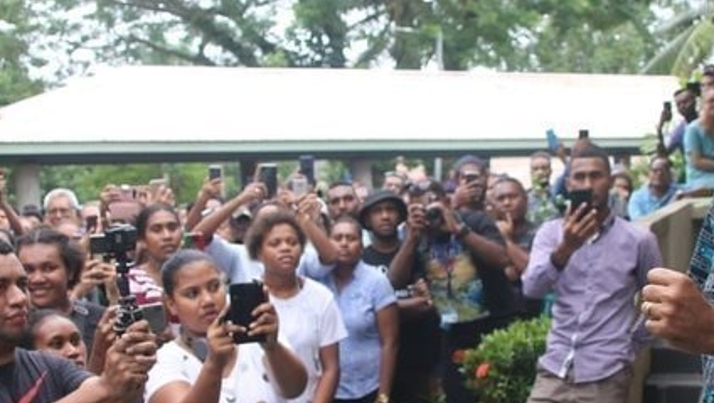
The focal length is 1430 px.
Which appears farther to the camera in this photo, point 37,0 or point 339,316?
point 37,0

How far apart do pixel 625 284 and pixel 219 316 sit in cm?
270

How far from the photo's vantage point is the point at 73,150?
68.0 ft

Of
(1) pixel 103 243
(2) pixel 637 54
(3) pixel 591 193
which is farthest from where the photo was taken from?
(2) pixel 637 54

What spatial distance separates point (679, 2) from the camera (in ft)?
121

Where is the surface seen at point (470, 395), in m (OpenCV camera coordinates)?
(0.70, 1.19, 8.80)

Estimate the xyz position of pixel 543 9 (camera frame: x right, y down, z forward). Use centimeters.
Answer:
(441, -455, 3361)

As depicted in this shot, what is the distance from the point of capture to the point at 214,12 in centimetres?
3598

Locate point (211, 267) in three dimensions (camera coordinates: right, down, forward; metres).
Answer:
(-0.58, 0.26, 5.73)

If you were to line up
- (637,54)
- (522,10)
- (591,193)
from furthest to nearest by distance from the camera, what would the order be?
(637,54) > (522,10) > (591,193)

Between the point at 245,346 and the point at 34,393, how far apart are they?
1721 millimetres

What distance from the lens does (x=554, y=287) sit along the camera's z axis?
7.45 metres

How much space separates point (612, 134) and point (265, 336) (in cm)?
1968

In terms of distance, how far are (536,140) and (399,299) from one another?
1493 centimetres

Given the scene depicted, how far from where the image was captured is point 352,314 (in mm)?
8460

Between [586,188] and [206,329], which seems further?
[586,188]

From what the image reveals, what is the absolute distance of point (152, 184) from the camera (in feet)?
31.6

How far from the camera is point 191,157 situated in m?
21.6

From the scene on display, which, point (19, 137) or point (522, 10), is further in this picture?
point (522, 10)

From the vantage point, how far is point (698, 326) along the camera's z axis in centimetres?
263

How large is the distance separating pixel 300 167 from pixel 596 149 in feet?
12.5

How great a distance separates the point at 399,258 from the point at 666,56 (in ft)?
78.7

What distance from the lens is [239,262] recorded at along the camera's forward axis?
924cm
